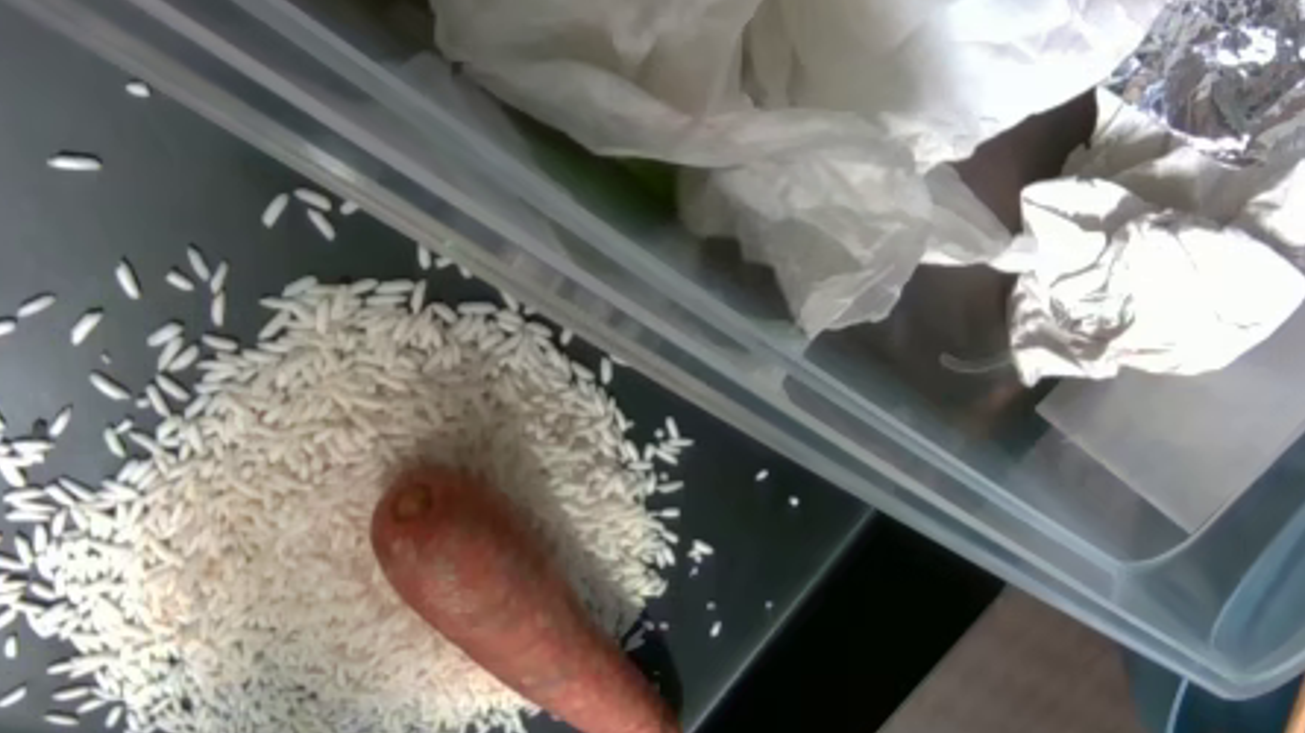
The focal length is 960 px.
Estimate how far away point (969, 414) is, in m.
0.253
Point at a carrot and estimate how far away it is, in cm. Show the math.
Pixel: (476, 579)
Endpoints: (489, 669), (570, 588)
Apparent size = √((570 - 489)² + (669 - 588)²) = 115 px
Actual size ≈ 2.3 cm
Distance = focal length · actual size / apparent size = 960 · 2.3 / 115 = 19.2 cm
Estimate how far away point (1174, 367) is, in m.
0.214
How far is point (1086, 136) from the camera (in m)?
0.205
